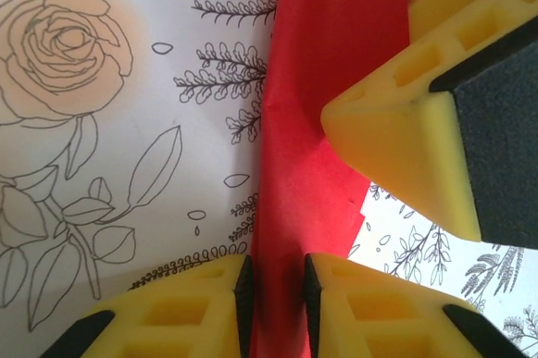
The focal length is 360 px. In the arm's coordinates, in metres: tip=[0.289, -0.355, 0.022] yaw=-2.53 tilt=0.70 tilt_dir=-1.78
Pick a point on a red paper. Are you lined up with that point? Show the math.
Red paper: pixel (333, 34)
Spot straight below the gripper: (276, 267)
Gap right in the picture: about 0.018 m
Gap up in the picture: about 0.063 m
Picture right, in the arm's axes = (cos(yaw), sin(yaw)) = (cos(-2.53), sin(-2.53)) = (-0.819, -0.574)
Picture up, in the arm's axes = (-sin(yaw), cos(yaw)) = (0.574, -0.819)
Move = gap right * picture right + gap up * picture up = 0.018 * (-0.819, -0.574) + 0.063 * (0.574, -0.819) = (0.021, -0.062) m
Goal = tip + move = (0.289, -0.355) + (0.021, -0.062) = (0.310, -0.417) m
Length of the move = sqrt(0.021^2 + (-0.062)^2) = 0.065 m
Lined up (within 0.02 m)? 0.065 >= 0.02, so no
